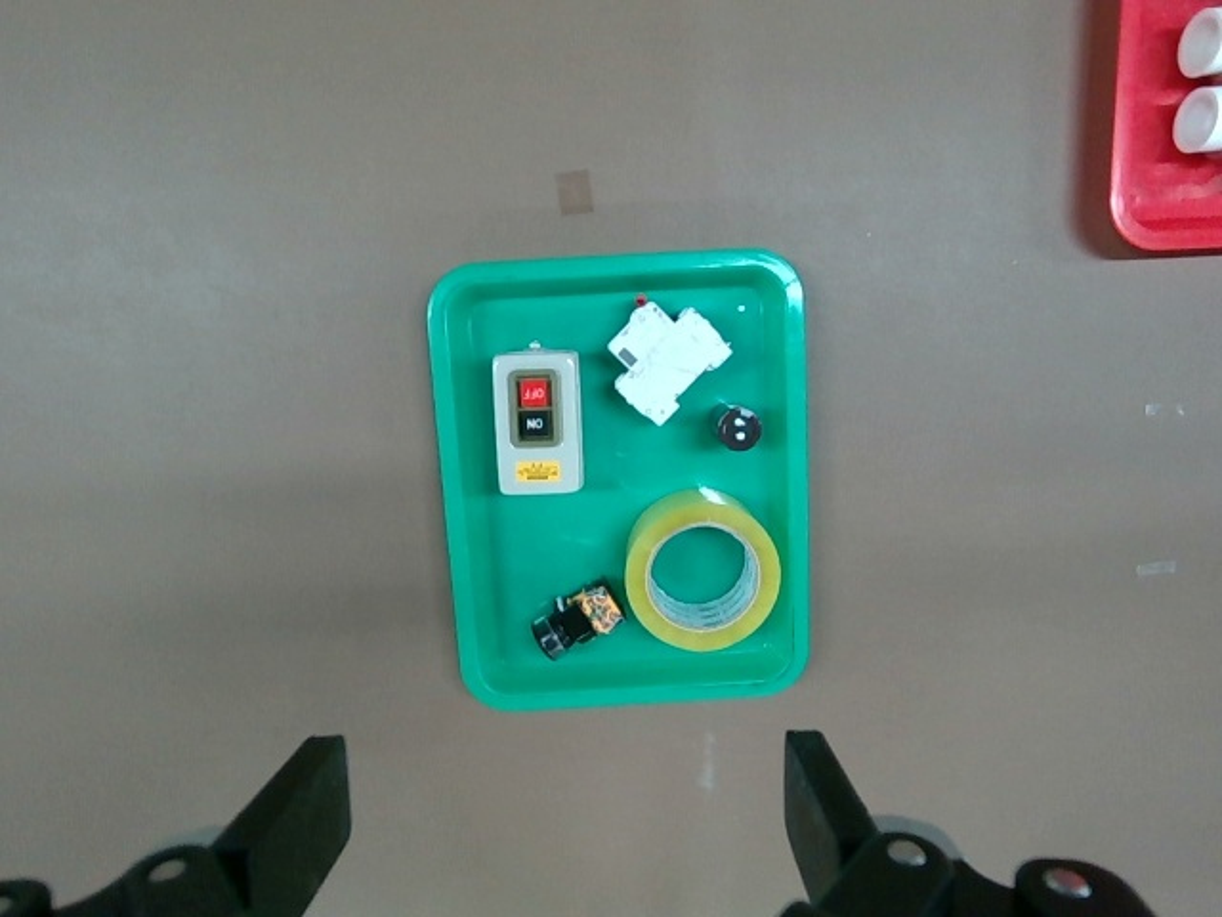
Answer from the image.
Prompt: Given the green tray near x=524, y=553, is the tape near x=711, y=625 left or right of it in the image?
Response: Right.

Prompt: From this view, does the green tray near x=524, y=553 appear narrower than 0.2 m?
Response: No.

